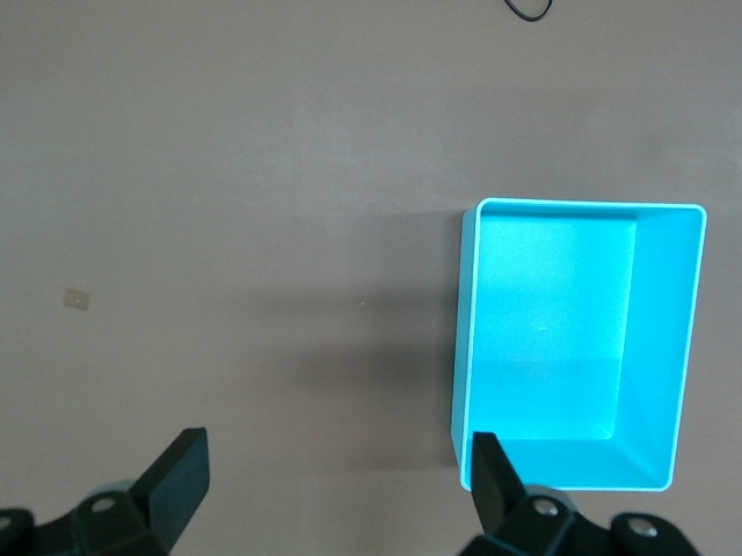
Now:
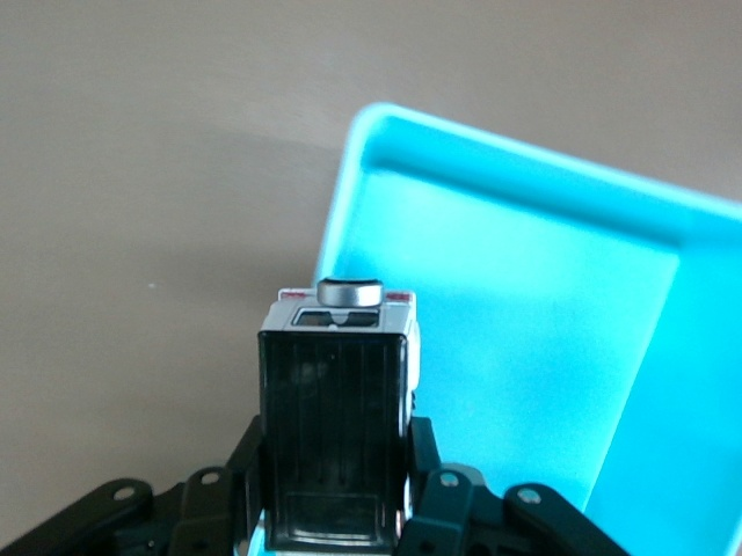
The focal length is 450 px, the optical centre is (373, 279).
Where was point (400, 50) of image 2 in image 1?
[467, 153]
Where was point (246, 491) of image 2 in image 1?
on the gripper
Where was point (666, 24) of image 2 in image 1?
[600, 107]
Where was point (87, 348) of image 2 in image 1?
[335, 344]
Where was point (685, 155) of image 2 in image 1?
[628, 169]
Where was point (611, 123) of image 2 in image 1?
[584, 162]
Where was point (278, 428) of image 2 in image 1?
moved
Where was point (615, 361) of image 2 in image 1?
[618, 287]
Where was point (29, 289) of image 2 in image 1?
[301, 319]
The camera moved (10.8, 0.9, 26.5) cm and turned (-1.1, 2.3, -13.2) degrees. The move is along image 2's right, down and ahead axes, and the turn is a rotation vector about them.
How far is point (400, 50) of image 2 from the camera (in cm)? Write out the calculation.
Match in image 1: (467, 153)
Lens distortion: small
With the camera's turn undone = (467, 153) rotated by (1.1, -2.3, 13.2) degrees = (476, 168)
Parallax in y = 168 - 50 = 118 px
Pixels from centre = 168 - 279 = -111 px
Depth = (focal length * move down - pixels from centre * move ahead) / parallax = (450 * 0.9 - (-111) * 26.5) / 118 = (405 - (-2941.5)) / 118 = 3346.5 / 118 = 28.4 cm
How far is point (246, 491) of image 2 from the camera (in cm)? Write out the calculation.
Match in image 1: it moves with the camera, so can't triangulate
Depth by eye: about 12.4 cm
